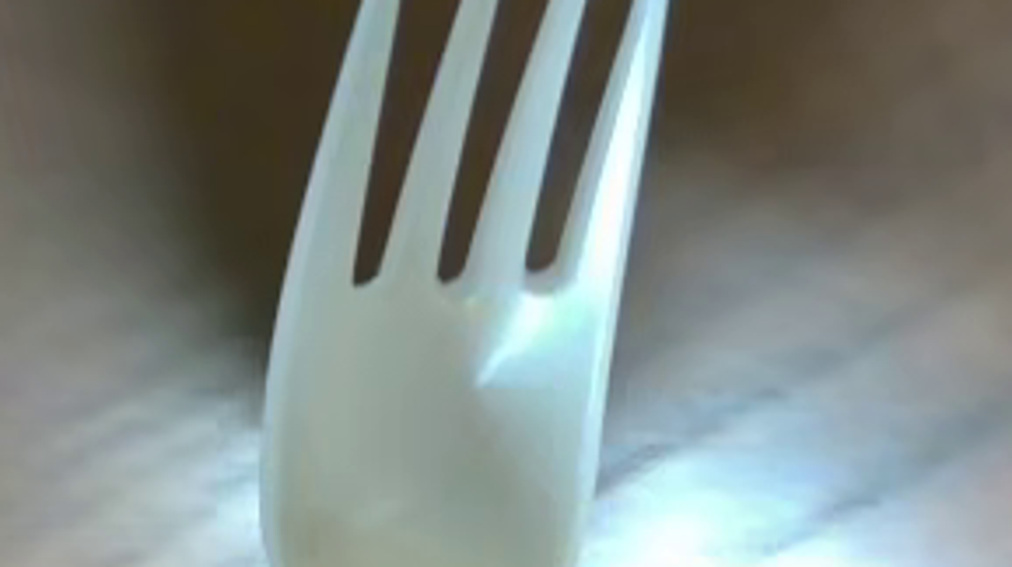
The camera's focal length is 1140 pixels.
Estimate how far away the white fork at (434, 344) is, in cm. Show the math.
Physical size ~ 3.0 cm
Endpoints: (276, 320), (609, 371)
Size in pixels = sqrt((609 - 276)**2 + (371 - 320)**2) = 337 px
Depth = focal length * physical size / size in pixels = 1140 * 3.0 / 337 = 10.1 cm
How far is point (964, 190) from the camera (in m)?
0.09
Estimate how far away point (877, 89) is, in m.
0.09
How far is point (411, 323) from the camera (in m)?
0.10
